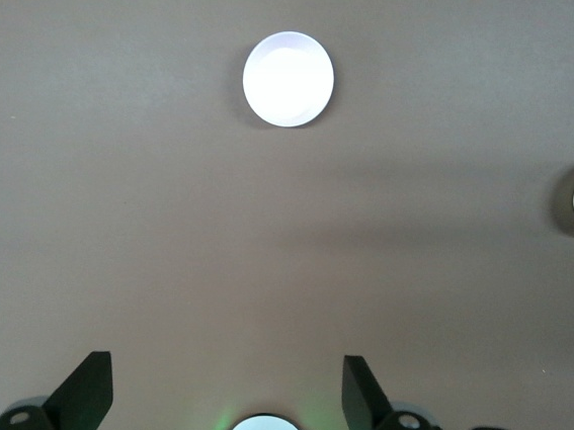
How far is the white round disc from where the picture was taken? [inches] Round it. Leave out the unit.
22
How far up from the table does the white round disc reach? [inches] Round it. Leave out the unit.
1
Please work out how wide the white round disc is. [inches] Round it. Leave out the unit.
5
